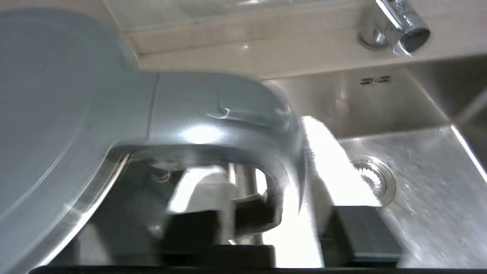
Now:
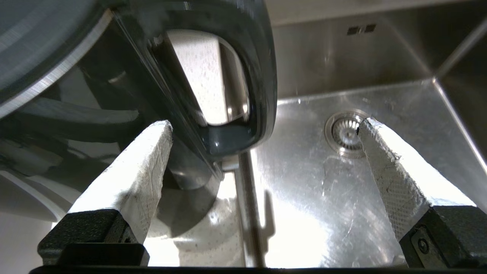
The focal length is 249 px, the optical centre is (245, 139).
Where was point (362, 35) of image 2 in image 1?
[376, 85]
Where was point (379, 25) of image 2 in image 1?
[394, 77]
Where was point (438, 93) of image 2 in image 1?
[458, 142]
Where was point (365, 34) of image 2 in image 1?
[379, 84]
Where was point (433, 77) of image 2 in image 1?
[452, 125]
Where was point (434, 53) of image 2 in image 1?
[452, 102]
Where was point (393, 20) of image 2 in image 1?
[409, 71]
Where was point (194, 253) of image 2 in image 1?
out of view
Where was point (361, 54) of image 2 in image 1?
[375, 102]
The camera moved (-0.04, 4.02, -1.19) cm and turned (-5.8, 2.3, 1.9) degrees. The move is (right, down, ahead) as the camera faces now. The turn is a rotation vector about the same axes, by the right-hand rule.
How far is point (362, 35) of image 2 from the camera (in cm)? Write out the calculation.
In image 1: (376, 85)
Lens distortion: small
Corrected for the turn = (376, 85) rotated by (5.8, -2.3, -1.9) degrees = (365, 55)
Parallax in y = 55 - 35 = 20 px
Pixels from centre = 55 - 139 = -84 px
Depth = (focal length * move down - pixels from centre * move ahead) / parallax = (249 * 4.02 - (-84) * (-1.19)) / 20 = (1000.98 - 99.96) / 20 = 901.02 / 20 = 45.1 cm
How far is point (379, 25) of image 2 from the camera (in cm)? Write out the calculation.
In image 1: (394, 77)
Lens distortion: small
Corrected for the turn = (394, 77) rotated by (5.8, -2.3, -1.9) degrees = (383, 46)
Parallax in y = 46 - 25 = 21 px
Pixels from centre = 46 - 139 = -93 px
Depth = (focal length * move down - pixels from centre * move ahead) / parallax = (249 * 4.02 - (-93) * (-1.19)) / 21 = (1000.98 - 110.67) / 21 = 890.31 / 21 = 42.4 cm
